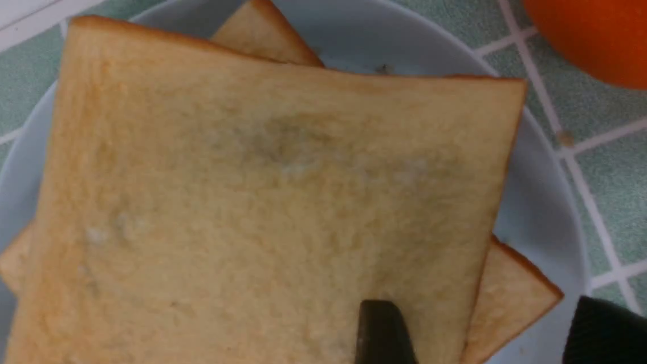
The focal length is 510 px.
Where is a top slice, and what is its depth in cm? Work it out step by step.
Position in the image: (259, 227)
Endpoints: (36, 213), (495, 218)
Apparent size = sqrt((495 - 36)**2 + (218 - 213)**2) = 459 px
Physical size ~ 10.7 cm
Depth = focal length * physical size / apparent size = 510 * 10.7 / 459 = 11.9 cm
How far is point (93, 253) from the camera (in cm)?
12.3
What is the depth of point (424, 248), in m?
0.111
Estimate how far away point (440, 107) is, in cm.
11.2
